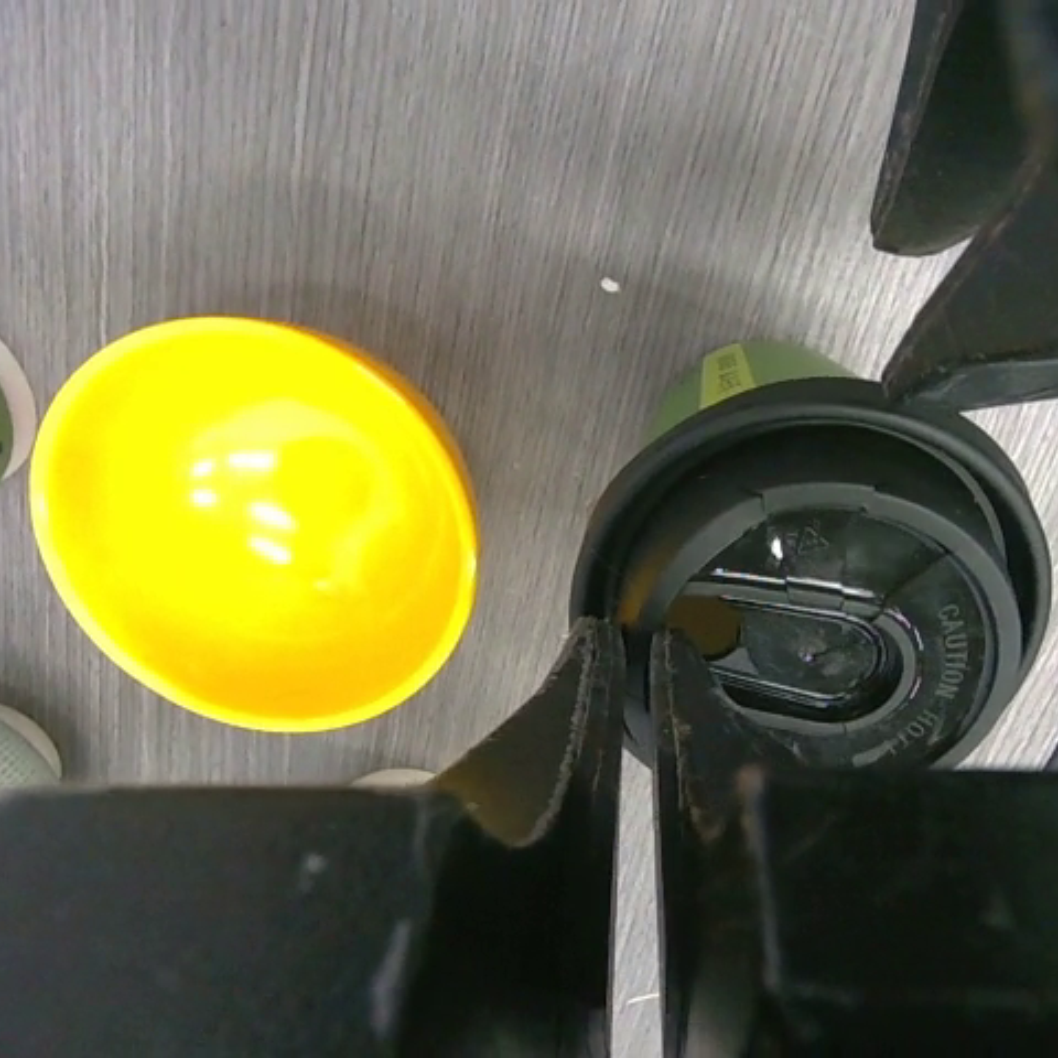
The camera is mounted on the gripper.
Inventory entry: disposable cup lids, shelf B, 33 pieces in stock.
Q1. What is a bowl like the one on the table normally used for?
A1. It is normally used for holding or serving food.

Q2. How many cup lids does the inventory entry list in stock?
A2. 33 pieces

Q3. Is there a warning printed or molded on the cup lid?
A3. Yes, the lid has a caution warning on it.

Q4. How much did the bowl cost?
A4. The photo can't tell.

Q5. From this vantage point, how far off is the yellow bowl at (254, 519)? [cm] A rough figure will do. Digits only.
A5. 25

